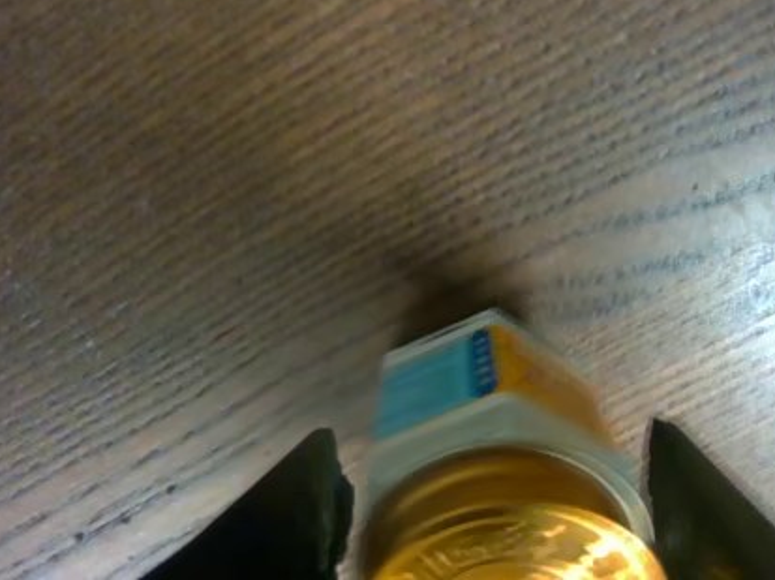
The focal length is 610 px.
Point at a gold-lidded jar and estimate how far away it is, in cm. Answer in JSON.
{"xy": [503, 515], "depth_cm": 6.8}
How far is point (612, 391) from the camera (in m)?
0.12
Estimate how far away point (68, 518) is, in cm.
12.7
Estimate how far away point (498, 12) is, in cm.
10.1
